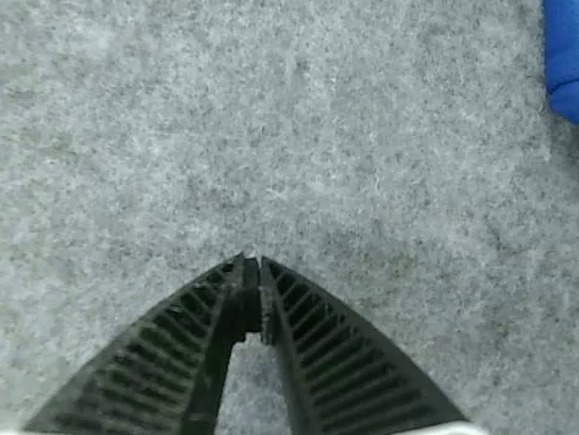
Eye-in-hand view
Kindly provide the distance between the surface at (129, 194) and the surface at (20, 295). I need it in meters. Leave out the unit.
0.036
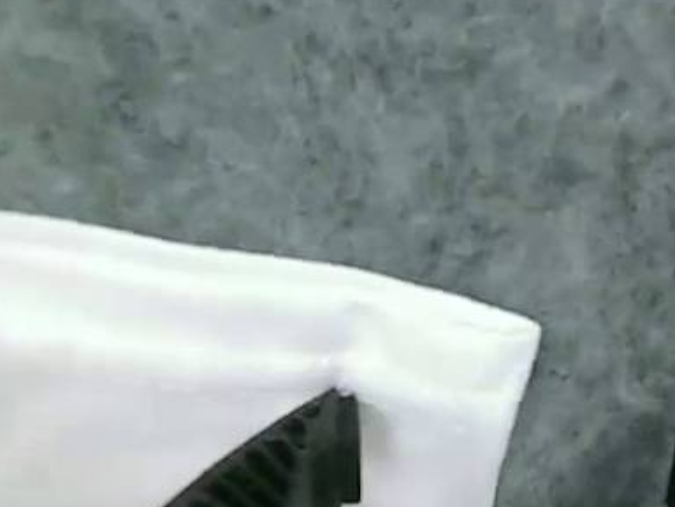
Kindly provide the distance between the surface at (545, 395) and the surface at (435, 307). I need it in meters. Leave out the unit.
0.023
